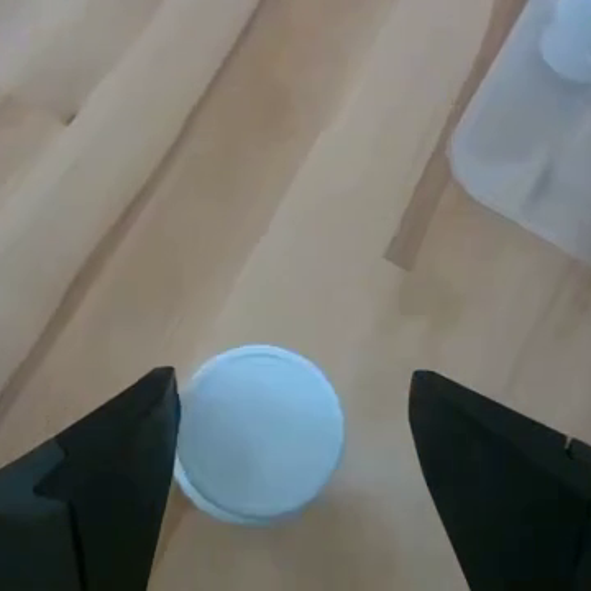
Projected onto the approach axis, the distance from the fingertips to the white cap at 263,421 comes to 0.6 cm.
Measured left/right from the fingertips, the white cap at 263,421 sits 0.7 cm to the left.
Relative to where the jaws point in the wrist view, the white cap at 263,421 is 1.1 cm down.
